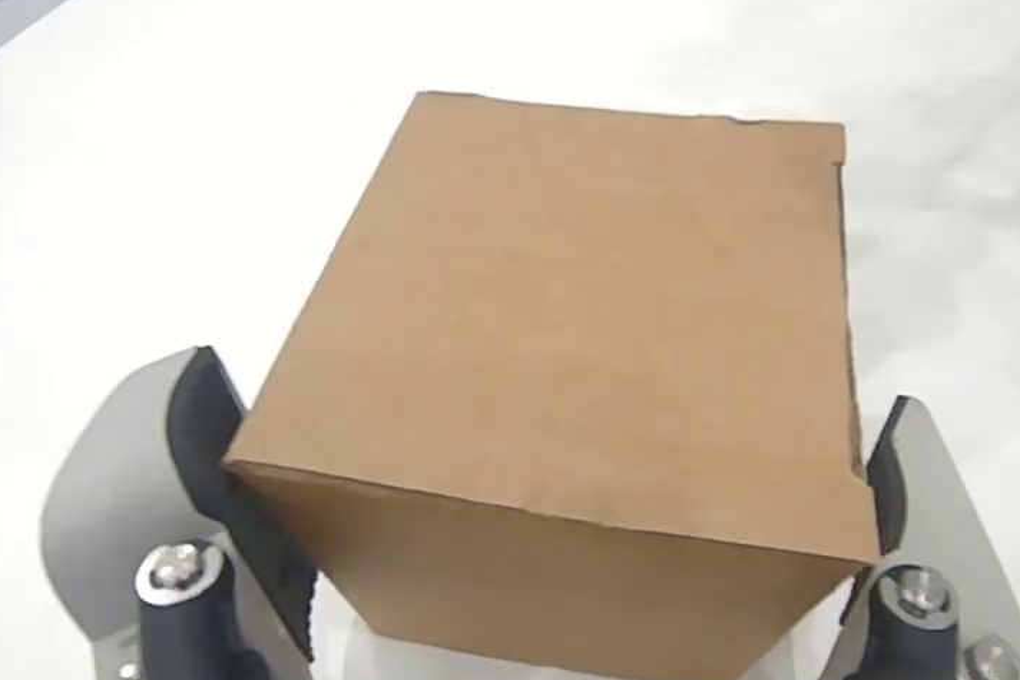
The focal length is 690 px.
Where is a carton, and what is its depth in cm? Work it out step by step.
Location: (569, 361)
Edges: (273, 365), (855, 412)
Span in the image = √((855 - 273)² + (412 - 365)²) = 584 px
True span ≈ 7.6 cm
Depth = focal length · true span / span in the image = 690 · 7.6 / 584 = 9.0 cm
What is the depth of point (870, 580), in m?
0.084
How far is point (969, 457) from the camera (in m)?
0.174
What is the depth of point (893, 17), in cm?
29.6
